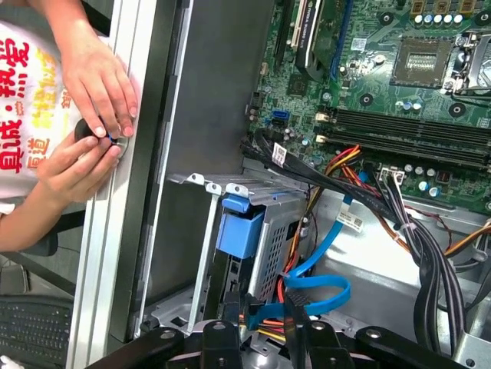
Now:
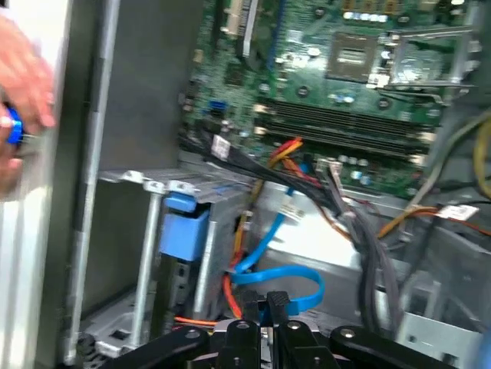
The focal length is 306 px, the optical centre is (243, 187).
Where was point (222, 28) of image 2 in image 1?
[287, 42]
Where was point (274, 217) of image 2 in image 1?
[331, 225]
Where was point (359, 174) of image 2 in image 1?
[427, 184]
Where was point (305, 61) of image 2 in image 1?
[370, 69]
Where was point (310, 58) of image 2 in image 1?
[375, 65]
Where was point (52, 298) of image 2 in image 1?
[126, 281]
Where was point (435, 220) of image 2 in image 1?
out of view
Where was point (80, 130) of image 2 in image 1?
[154, 137]
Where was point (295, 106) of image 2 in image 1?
[358, 114]
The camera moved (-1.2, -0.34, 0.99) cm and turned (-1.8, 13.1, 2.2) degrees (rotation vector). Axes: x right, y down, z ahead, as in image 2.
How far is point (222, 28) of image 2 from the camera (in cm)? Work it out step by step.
Match in image 1: (287, 42)
Lens distortion: small
With the camera's turn undone = (287, 42) rotated by (1.8, -13.1, -2.2) degrees = (211, 30)
Disparity in x = 211 - 222 = -11 px
Pixels from centre = 211 - 243 = -32 px
Depth = (focal length * move right - pixels from centre * move ahead) / disparity = (306 * (-1.2) - (-32) * 0.99) / (-11) = (-367.2 - (-31.68)) / (-11) = -335.52 / (-11) = 30.5 cm
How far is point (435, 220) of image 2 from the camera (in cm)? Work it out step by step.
Match in image 1: out of view, so can't triangulate
Estimated depth ≈ 21.5 cm
